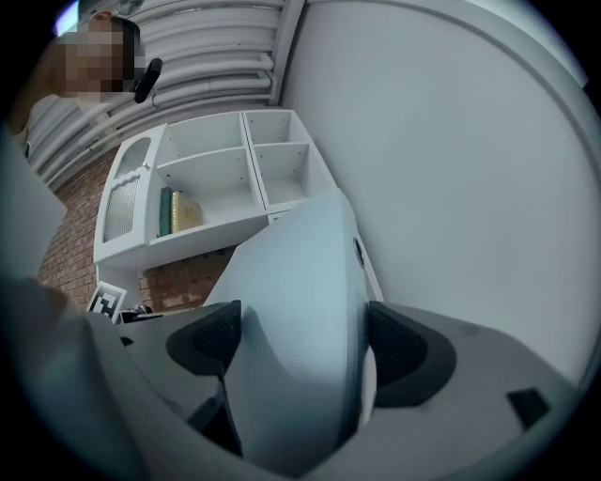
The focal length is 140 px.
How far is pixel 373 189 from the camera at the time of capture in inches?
23.02

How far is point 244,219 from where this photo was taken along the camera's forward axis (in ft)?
1.390

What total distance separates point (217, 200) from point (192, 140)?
1.380 feet

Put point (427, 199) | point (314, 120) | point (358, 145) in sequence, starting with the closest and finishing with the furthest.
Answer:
point (427, 199) < point (358, 145) < point (314, 120)

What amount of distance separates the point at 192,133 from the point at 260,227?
2.298ft

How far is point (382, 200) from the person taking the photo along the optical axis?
55.5 centimetres

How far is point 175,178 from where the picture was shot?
1.566 feet

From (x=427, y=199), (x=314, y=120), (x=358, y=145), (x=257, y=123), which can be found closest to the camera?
(x=427, y=199)

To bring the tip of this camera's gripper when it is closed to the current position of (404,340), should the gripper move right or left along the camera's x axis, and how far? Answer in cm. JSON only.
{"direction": "right", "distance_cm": 5.0}

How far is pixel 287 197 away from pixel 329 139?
1.487 ft

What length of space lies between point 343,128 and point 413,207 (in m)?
0.539

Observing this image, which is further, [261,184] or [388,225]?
[388,225]

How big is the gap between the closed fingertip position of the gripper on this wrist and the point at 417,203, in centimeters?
55.1

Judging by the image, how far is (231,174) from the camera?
0.618 m

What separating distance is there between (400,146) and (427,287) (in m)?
0.538

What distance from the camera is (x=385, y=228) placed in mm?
577

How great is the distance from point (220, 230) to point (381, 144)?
0.696 m

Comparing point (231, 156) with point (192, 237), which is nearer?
point (192, 237)

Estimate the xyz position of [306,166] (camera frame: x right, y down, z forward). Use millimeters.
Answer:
(26, -359, 681)

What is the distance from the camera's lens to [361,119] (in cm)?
51.4

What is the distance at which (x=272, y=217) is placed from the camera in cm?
44.7

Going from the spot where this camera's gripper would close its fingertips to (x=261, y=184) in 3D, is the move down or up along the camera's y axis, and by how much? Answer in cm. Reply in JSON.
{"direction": "up", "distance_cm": 23.7}

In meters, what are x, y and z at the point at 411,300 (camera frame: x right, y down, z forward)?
(0.472, 0.270, 0.489)

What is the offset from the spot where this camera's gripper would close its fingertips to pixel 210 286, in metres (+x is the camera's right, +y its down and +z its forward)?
(-0.435, 0.186, 0.497)

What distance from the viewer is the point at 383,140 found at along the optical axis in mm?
460

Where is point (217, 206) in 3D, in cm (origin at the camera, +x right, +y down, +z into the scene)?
(-42.6, -15.7, 65.0)

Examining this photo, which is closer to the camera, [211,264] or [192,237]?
[192,237]
